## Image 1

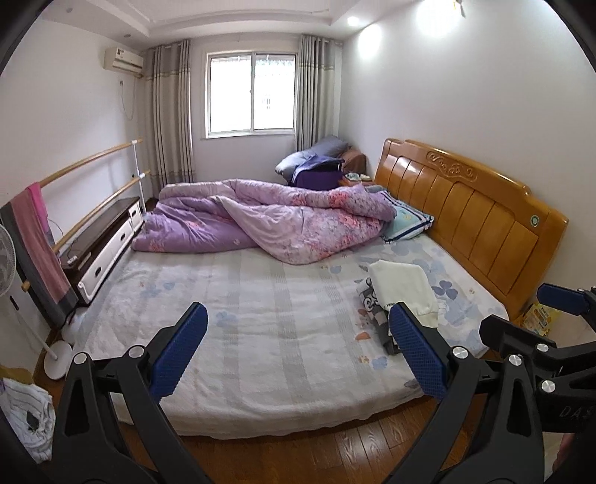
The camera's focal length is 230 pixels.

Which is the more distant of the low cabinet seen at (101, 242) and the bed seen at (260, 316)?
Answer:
The low cabinet
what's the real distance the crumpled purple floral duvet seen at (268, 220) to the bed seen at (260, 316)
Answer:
About 0.58 metres
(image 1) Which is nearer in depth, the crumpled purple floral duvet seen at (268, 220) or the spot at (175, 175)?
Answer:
The crumpled purple floral duvet seen at (268, 220)
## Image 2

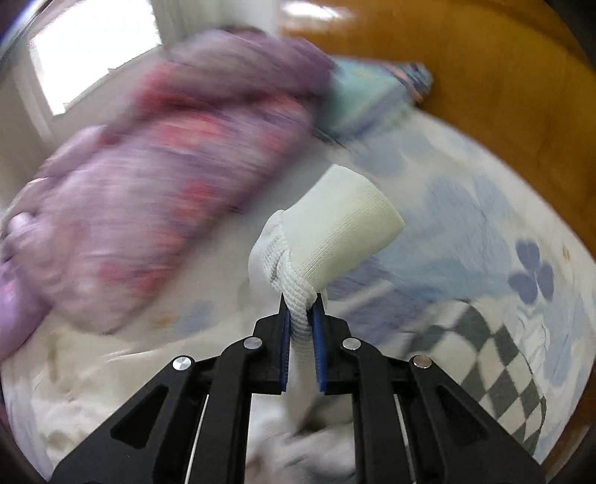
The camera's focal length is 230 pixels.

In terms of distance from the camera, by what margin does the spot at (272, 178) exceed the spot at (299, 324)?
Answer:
About 0.35 metres
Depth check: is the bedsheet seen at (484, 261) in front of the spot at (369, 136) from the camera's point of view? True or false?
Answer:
True
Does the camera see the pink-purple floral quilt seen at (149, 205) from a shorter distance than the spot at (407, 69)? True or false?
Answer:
True
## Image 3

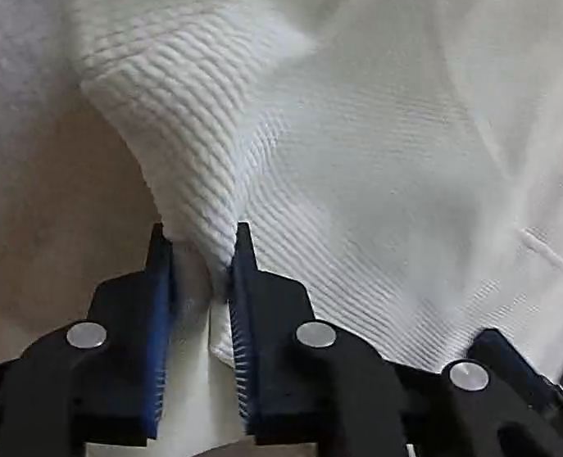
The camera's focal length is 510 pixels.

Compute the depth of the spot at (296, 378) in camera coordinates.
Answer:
About 0.08 metres
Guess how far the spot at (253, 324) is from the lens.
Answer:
About 0.09 metres
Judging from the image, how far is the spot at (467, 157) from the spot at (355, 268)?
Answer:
About 0.09 metres
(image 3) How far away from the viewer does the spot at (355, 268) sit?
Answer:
About 0.23 metres
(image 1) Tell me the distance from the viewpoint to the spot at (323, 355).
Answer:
About 0.71 metres
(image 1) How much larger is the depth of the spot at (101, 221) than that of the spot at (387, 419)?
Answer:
About 0.90 metres
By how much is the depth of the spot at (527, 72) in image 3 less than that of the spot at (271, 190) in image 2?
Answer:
0.17 metres
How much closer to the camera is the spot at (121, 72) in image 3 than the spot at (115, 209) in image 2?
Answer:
0.20 metres
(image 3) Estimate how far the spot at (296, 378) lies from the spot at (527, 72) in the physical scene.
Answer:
About 0.27 metres
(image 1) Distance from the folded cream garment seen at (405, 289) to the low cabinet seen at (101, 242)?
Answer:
About 2.32 metres
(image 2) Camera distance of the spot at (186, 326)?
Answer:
About 0.31 metres
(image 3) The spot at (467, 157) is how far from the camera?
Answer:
About 0.26 metres
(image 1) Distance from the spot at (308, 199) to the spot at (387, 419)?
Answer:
About 1.36 metres
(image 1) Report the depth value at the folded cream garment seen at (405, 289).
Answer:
About 0.81 metres
